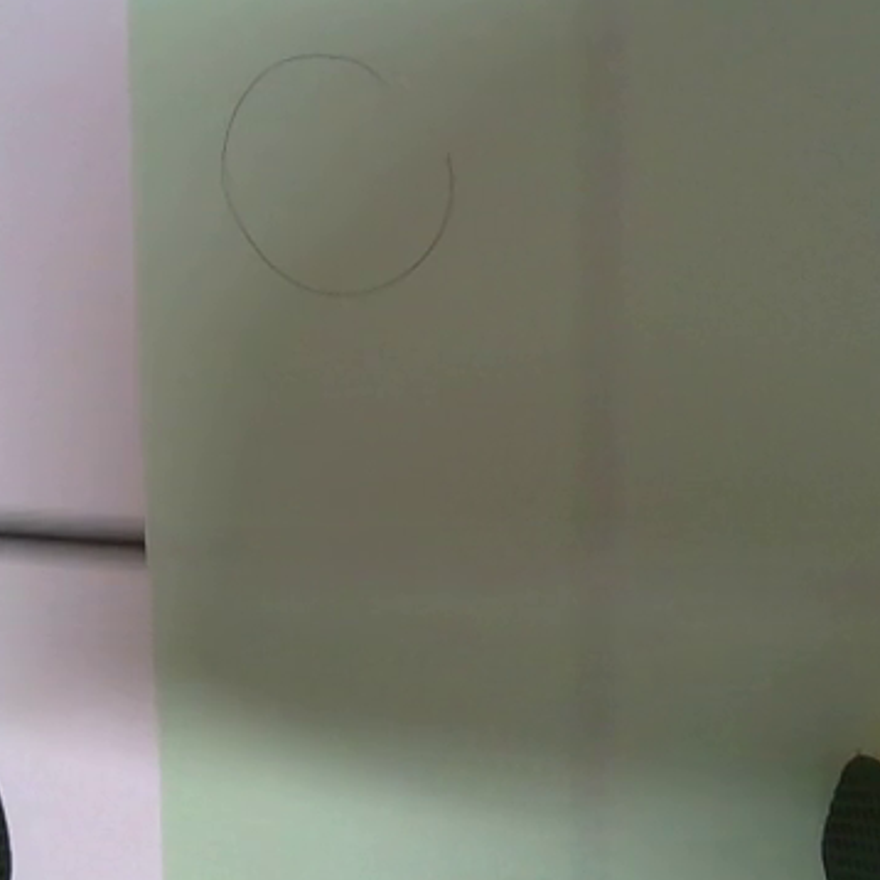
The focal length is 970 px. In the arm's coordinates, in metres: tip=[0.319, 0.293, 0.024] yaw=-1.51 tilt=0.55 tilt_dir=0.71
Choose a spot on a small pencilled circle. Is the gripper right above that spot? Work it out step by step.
Small pencilled circle: at (337, 178)
Spot straight below the gripper: (464, 765)
Offset right in the image ≈ -0.013 m
Offset up in the image ≈ 0.065 m
Image right, in the arm's axes = (cos(yaw), sin(yaw)) = (cos(-1.51), sin(-1.51)) = (0.061, -0.998)
Image up, in the arm's axes = (-sin(yaw), cos(yaw)) = (0.998, 0.061)
Move = offset right · image right + offset up · image up = -0.013 · (0.061, -0.998) + 0.065 · (0.998, 0.061) = (0.064, 0.017) m
New position = tip + move = (0.319, 0.293) + (0.064, 0.017) = (0.383, 0.310) m
Length of the move = √(0.064² + 0.017²) = 0.066 m
Lined up (within 0.02 m)? 0.066 ≥ 0.02, so no
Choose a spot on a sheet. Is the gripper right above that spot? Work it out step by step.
Sheet: at (645, 473)
Spot straight below the gripper: (464, 765)
Offset right in the image ≈ 0.020 m
Offset up in the image ≈ 0.032 m
Image right, in the arm's axes = (cos(yaw), sin(yaw)) = (cos(-1.51), sin(-1.51)) = (0.061, -0.998)
Image up, in the arm's axes = (-sin(yaw), cos(yaw)) = (0.998, 0.061)
Move = offset right · image right + offset up · image up = 0.020 · (0.061, -0.998) + 0.032 · (0.998, 0.061) = (0.033, -0.018) m
New position = tip + move = (0.319, 0.293) + (0.033, -0.018) = (0.352, 0.275) m
Length of the move = √(0.033² + (-0.018)²) = 0.038 m
Lined up (within 0.02 m)? 0.038 ≥ 0.02, so no
